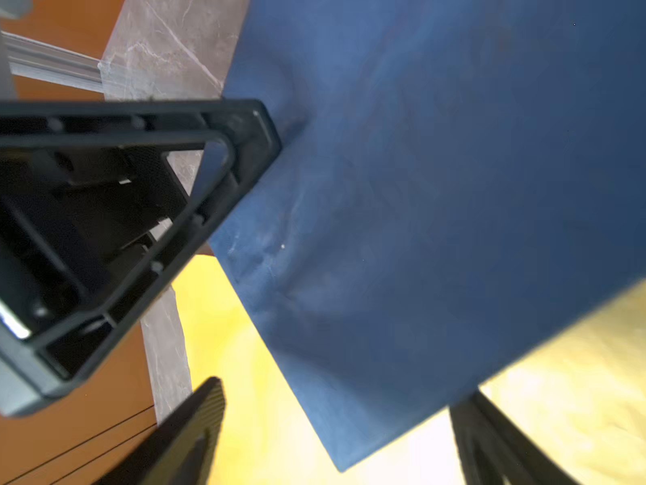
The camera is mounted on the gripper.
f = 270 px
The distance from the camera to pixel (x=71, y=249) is 0.08 meters.
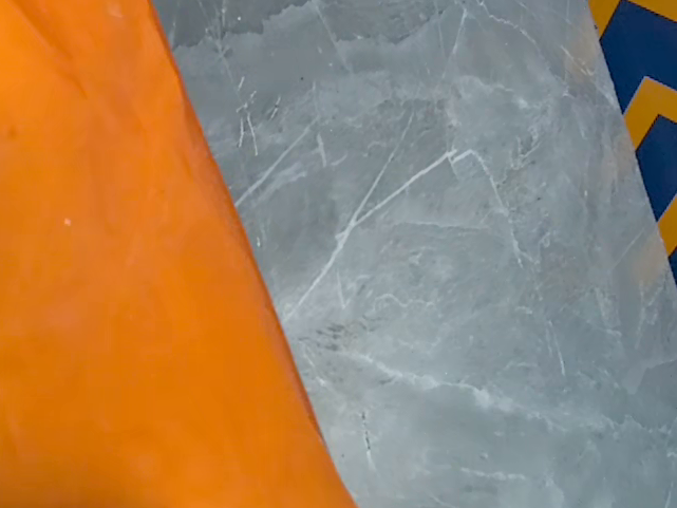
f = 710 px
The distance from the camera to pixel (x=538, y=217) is 0.39 meters.
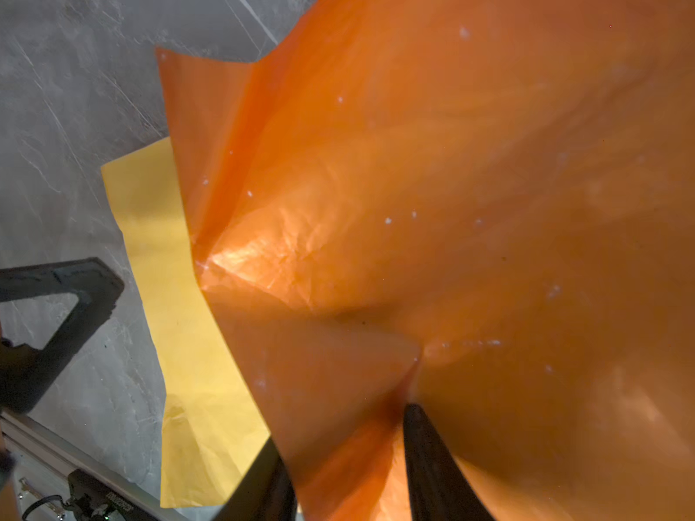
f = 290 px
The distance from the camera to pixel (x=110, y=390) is 0.33 meters.
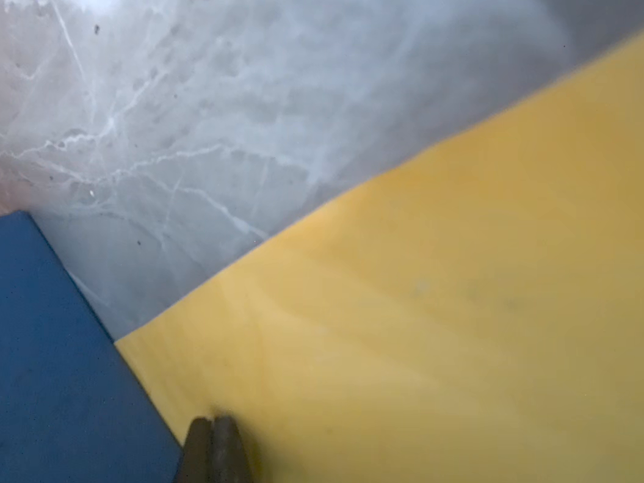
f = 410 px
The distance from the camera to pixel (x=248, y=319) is 0.09 meters.
